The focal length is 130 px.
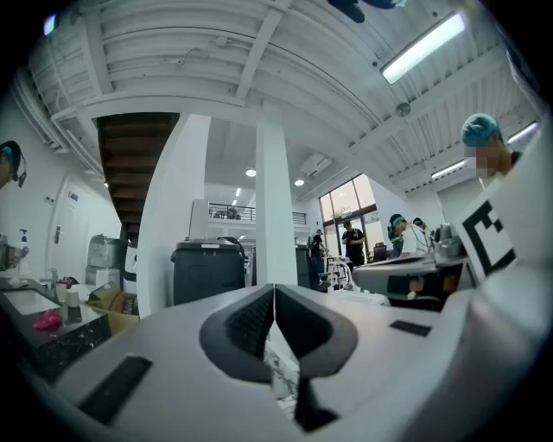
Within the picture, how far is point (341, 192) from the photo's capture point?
5.78m

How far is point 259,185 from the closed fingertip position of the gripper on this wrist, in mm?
958

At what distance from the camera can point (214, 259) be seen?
92.1cm

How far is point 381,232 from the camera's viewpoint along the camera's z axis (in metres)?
4.25

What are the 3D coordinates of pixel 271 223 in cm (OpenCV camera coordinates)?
(-2.1, 1.7, 83.2)

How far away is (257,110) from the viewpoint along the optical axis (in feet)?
3.72

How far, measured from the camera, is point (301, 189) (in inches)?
257.83

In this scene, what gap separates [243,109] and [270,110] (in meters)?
0.29

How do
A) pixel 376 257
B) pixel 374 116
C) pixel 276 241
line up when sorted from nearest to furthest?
pixel 276 241, pixel 374 116, pixel 376 257

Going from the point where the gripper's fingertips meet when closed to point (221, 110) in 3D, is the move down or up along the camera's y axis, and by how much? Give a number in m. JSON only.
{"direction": "up", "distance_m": 1.193}

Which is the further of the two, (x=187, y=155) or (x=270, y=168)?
(x=187, y=155)

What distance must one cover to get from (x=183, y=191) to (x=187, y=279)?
1.08 meters

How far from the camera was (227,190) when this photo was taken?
5.58m

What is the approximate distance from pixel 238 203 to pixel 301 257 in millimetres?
5431

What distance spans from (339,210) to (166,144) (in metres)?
6.46

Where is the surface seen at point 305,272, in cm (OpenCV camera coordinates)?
(31.2, 53.5, 126.9)

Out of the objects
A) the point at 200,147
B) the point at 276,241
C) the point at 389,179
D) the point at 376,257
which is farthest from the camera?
the point at 376,257

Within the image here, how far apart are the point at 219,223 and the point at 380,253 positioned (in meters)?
6.32

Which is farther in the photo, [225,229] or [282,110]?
[225,229]

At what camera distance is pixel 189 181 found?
161.0 cm

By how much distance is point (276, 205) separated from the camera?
2.897ft

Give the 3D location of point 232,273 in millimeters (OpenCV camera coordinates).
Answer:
(-341, 419, 964)

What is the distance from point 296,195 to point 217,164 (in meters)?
4.17

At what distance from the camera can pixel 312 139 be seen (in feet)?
5.06

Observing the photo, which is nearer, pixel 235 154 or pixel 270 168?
pixel 270 168

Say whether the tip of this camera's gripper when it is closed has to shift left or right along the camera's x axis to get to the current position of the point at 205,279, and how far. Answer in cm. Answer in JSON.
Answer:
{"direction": "left", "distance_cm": 52.0}

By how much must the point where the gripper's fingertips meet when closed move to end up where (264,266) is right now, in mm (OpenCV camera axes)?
(-72, 235, 680)
